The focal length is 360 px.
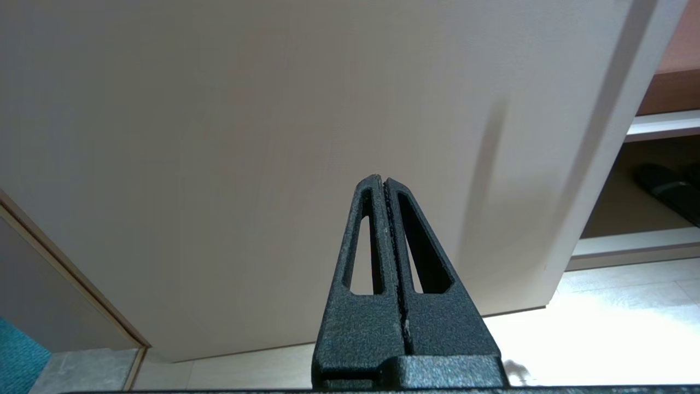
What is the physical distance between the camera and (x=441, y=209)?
2.032 feet

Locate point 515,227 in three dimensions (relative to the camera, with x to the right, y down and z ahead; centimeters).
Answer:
(31.0, 5.1, 67.5)

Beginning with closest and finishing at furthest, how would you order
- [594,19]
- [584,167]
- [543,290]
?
1. [594,19]
2. [584,167]
3. [543,290]

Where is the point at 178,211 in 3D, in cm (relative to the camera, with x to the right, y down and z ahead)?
(-27.1, 1.7, 55.4)

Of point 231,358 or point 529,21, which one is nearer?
point 529,21

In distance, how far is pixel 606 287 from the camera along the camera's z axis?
0.903 meters

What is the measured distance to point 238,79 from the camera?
0.435 metres

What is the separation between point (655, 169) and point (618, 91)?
0.777 meters

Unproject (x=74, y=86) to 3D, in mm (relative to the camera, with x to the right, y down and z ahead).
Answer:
(-326, -134, 417)

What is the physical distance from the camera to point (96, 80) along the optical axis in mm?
416

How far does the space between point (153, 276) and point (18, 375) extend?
1.905 ft

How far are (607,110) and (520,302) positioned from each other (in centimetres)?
49.7

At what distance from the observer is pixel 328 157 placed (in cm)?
52.1

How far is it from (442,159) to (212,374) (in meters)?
0.718

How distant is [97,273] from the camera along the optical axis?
62.3cm

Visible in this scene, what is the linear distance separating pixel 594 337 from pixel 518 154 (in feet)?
1.824

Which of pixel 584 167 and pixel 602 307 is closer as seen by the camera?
pixel 584 167

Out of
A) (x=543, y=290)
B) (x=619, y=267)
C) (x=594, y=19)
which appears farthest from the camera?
(x=619, y=267)

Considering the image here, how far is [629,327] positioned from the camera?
0.830 m

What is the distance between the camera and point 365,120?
0.491 meters

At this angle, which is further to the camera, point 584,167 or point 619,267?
point 619,267

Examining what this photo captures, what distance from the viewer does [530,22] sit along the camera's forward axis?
0.432 m

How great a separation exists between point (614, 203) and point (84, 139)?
4.089 ft
